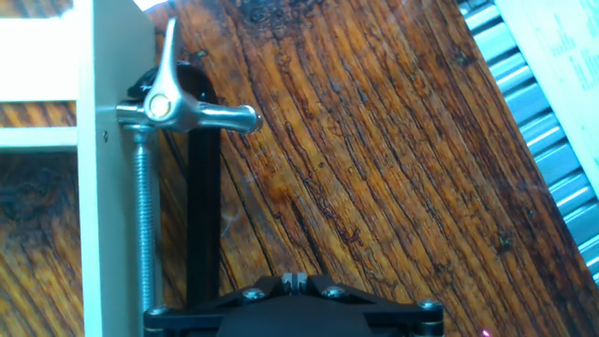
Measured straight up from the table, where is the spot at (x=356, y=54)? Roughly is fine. Around 0mm.
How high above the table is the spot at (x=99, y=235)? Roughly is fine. Around 166mm.
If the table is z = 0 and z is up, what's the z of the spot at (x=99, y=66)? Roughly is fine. Around 156mm.
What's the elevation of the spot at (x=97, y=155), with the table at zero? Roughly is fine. Around 165mm.
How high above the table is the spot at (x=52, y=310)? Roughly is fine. Around 0mm.
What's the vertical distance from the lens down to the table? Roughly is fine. Around 462mm.
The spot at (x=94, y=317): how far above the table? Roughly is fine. Around 167mm.
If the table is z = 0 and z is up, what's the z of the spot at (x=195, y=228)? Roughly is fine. Around 32mm.
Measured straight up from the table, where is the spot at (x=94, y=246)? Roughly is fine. Around 169mm.
